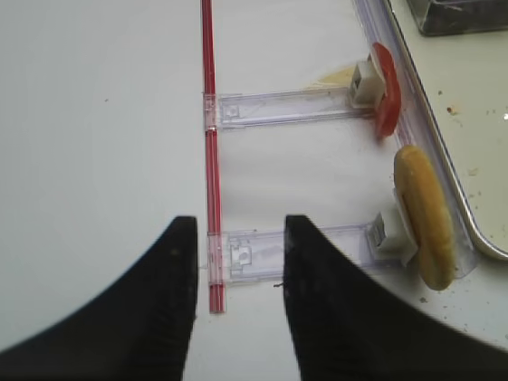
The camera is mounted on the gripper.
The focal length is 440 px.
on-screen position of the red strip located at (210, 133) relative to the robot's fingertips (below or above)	above
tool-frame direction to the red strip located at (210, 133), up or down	down
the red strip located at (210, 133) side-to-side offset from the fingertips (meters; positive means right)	-0.02
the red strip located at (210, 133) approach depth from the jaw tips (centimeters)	27
